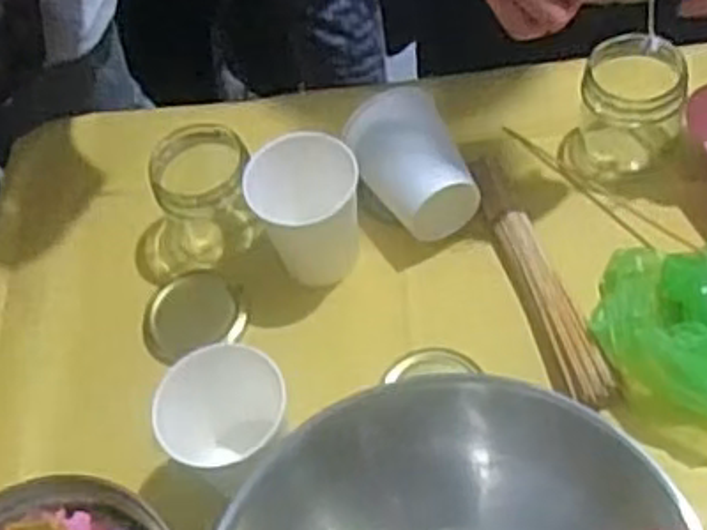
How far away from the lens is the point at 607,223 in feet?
2.23

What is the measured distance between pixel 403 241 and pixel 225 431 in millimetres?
178

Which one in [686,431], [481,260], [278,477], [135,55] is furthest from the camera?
[135,55]

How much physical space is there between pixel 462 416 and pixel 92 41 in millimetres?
549

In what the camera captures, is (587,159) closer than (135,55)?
Yes

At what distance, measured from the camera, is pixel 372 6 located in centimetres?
135.2

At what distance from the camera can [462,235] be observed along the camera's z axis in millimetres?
695

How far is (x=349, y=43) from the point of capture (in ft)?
4.39

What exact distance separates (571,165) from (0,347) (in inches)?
16.51

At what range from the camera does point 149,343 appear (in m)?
0.69

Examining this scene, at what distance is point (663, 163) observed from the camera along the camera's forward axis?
0.72 meters

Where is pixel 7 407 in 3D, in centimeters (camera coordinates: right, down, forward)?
(-22.8, 9.4, 66.8)

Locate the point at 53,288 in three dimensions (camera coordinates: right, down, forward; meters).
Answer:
(-0.214, 0.017, 0.721)

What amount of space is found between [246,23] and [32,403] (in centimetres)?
63.2

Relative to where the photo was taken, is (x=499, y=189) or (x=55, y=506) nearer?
(x=55, y=506)

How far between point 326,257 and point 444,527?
20.2 cm

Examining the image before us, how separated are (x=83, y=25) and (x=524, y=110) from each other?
416 mm

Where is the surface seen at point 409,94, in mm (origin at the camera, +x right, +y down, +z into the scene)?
(39, -120, 703)

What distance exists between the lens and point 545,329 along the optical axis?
629 millimetres

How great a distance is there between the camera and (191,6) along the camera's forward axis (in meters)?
1.17

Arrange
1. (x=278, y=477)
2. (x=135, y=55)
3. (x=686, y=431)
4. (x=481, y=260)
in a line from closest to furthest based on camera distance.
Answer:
(x=278, y=477) → (x=686, y=431) → (x=481, y=260) → (x=135, y=55)

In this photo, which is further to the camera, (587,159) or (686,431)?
(587,159)

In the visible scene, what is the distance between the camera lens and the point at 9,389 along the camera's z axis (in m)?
0.68
